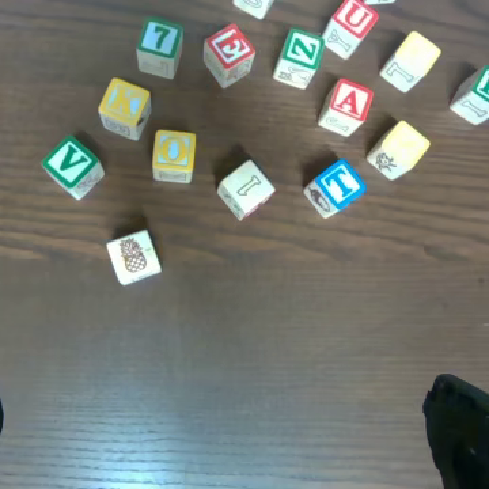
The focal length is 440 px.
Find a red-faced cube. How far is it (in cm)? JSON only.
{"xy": [228, 49], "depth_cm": 34.2}
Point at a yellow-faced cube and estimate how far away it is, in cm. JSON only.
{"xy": [127, 103], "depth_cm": 32.7}
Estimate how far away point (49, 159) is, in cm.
31.5
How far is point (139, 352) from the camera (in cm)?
32.9
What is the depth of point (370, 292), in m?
0.353
